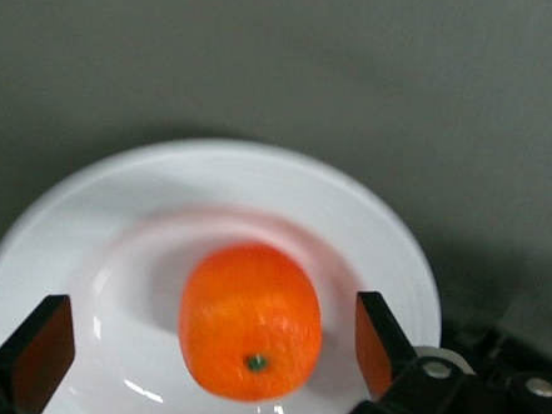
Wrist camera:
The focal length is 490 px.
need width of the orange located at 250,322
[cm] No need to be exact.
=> Approximately 6 cm
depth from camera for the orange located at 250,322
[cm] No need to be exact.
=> Approximately 20 cm
